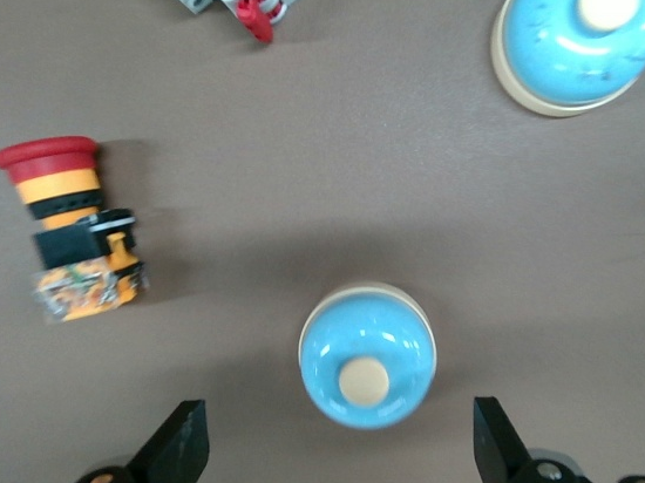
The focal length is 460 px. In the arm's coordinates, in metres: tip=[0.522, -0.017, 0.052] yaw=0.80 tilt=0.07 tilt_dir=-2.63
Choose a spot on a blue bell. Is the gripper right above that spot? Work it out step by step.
Blue bell: pixel (367, 358)
Spot straight below the gripper: (345, 386)
Gap right in the image: about 0.009 m
Gap up in the image: about 0.011 m
Image right, in the arm's axes = (cos(yaw), sin(yaw)) = (cos(0.80), sin(0.80)) = (0.697, 0.717)
Image up, in the arm's axes = (-sin(yaw), cos(yaw)) = (-0.717, 0.697)
Move = gap right * image right + gap up * image up = 0.009 * (0.697, 0.717) + 0.011 * (-0.717, 0.697) = (-0.002, 0.014) m
Target = tip + move = (0.522, -0.017) + (-0.002, 0.014) = (0.520, -0.003) m
Length of the move = sqrt((-0.002)^2 + 0.014^2) = 0.014 m
Lined up (within 0.02 m)? 0.014 < 0.02, so yes
